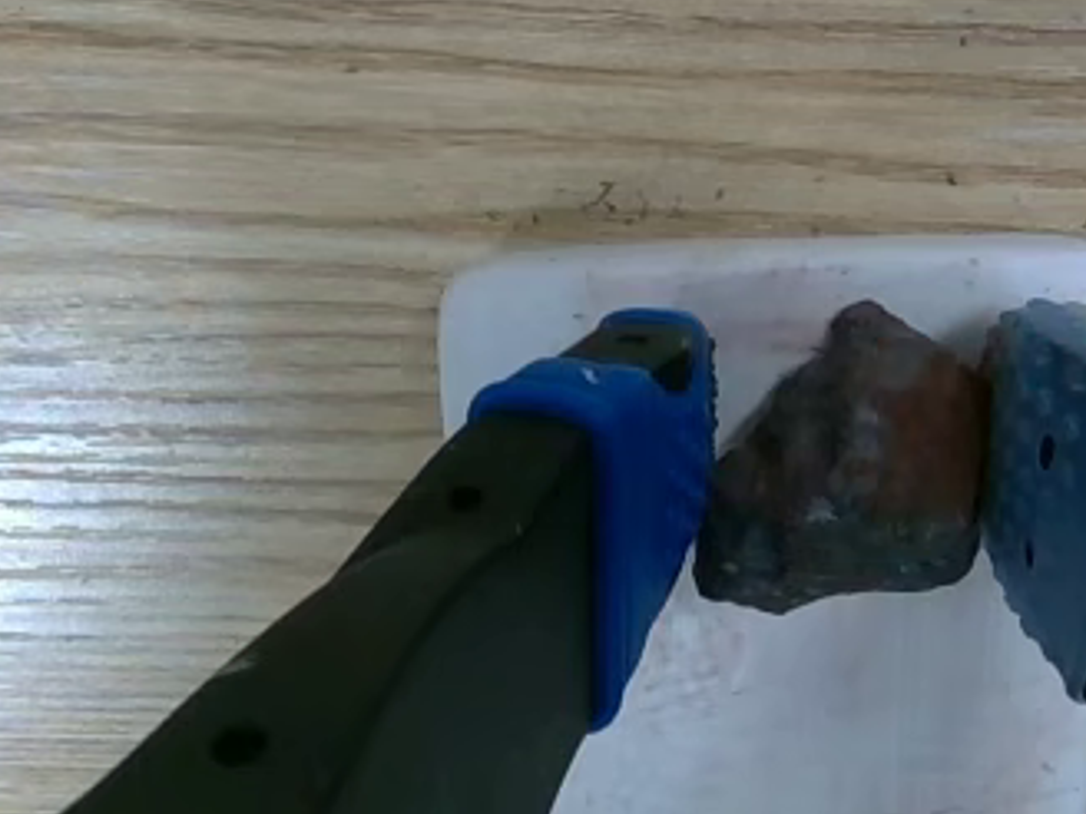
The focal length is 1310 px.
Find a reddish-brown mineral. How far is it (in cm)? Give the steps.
Pixel: (845, 488)
Endpoints: (731, 450), (982, 468)
Size in the image = √((982 − 731)² + (468 − 450)²) = 252 px
Physical size ≈ 2.6 cm
Distance = focal length × physical size ÷ size in the image = 1310 × 2.6 ÷ 252 = 13.5 cm
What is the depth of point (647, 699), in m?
0.129
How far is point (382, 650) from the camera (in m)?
0.082
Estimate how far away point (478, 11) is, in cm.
12.0
